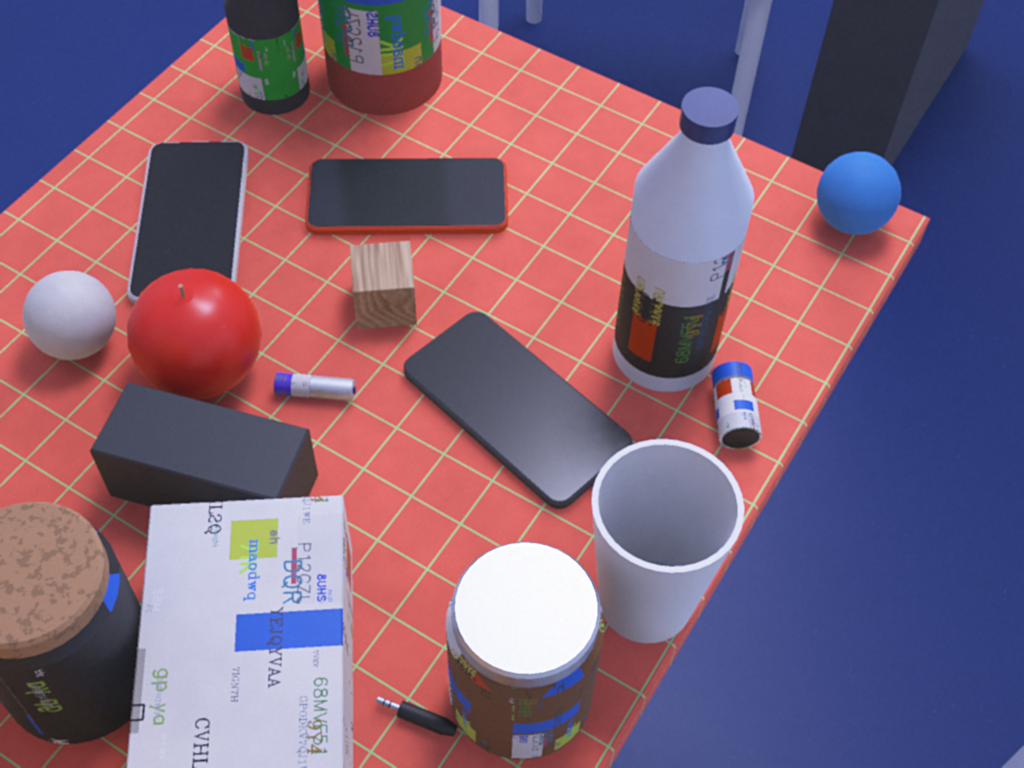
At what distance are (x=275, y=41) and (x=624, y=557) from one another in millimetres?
483

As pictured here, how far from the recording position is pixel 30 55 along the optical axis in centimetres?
231.3

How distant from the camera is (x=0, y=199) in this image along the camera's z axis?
2.121 meters

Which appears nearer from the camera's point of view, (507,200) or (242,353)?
(242,353)

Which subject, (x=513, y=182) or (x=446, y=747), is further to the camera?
(x=513, y=182)

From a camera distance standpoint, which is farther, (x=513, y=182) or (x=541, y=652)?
(x=513, y=182)

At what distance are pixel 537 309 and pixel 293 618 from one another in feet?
0.969

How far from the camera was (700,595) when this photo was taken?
2.331ft

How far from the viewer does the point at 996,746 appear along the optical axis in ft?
5.376

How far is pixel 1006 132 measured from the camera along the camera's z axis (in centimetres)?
225.0

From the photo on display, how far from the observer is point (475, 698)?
0.658 m

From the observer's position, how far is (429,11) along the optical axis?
3.076ft

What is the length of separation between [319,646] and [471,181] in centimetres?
39.1

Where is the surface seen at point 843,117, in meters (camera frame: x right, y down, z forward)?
(0.514, -0.413, 2.050)

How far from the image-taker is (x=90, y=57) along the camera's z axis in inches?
91.05

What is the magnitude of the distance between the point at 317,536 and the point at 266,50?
39.5 centimetres

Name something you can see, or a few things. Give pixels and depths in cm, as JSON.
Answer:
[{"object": "phone", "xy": [517, 408], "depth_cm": 83.4}, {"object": "cup", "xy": [661, 527], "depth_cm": 75.4}]

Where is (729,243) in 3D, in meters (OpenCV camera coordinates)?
(0.122, -0.079, 0.743)
